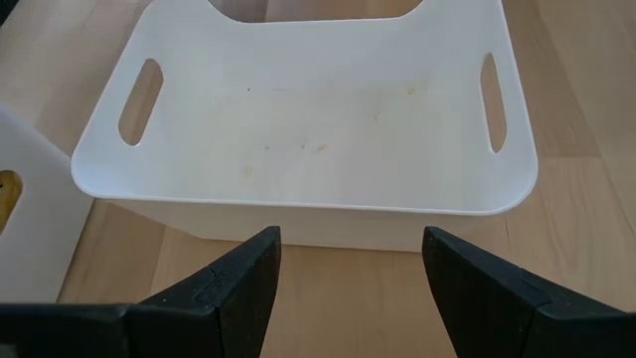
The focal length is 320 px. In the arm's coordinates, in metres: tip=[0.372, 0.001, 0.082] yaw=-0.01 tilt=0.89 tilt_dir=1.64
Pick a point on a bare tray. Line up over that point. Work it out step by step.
Bare tray: at (309, 129)
Where the gripper would land: (354, 292)
Error right in the image ≈ -0.025 m
Error up in the image ≈ 0.110 m
Image right, in the arm's axes = (cos(yaw), sin(yaw)) = (cos(-0.01), sin(-0.01)) = (1.000, -0.010)
Image up, in the arm's axes = (-sin(yaw), cos(yaw)) = (0.010, 1.000)
Move = error right · image right + error up · image up = -0.025 · (1.000, -0.010) + 0.110 · (0.010, 1.000) = (-0.024, 0.110) m
New position = tip + move = (0.372, 0.001) + (-0.024, 0.110) = (0.348, 0.111) m
Length of the move = √((-0.024)² + 0.110²) = 0.113 m
Already lined up (within 0.02 m)? 0.113 ≥ 0.02, so no
